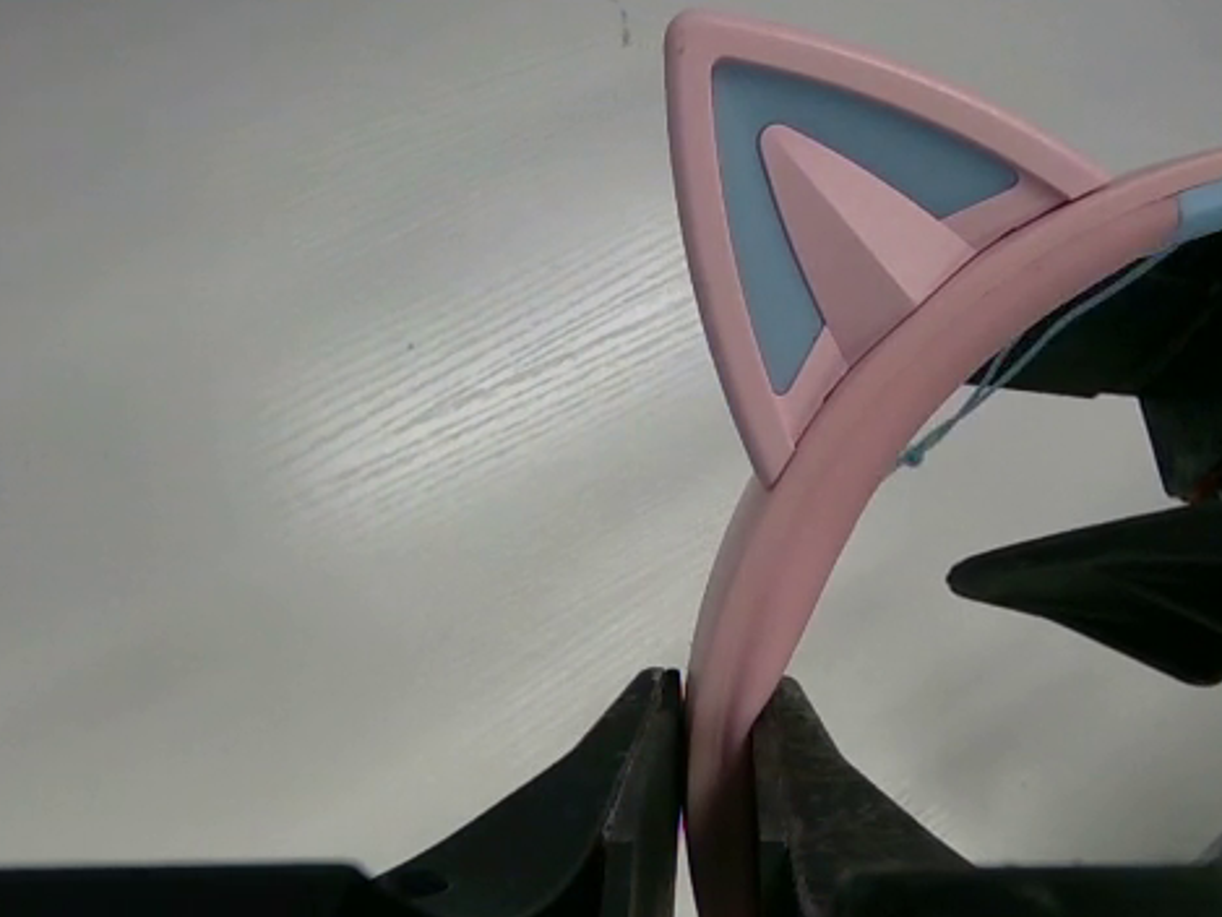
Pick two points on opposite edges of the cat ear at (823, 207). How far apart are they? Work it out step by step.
Physical size ≈ 4.1 cm
Opposite edges: (667, 34), (915, 308)
Size in the image = √((915 − 667)² + (308 − 34)²) = 370 px
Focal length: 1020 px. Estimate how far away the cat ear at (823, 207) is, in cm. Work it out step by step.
Depth = focal length × physical size ÷ size in the image = 1020 × 4.1 ÷ 370 = 11.3 cm
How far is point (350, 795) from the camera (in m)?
0.397
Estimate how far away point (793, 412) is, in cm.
12.0
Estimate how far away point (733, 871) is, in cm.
12.7
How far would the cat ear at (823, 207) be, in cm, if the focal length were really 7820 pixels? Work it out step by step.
Depth = focal length × physical size ÷ size in the image = 7820 × 4.1 ÷ 370 = 86.7 cm
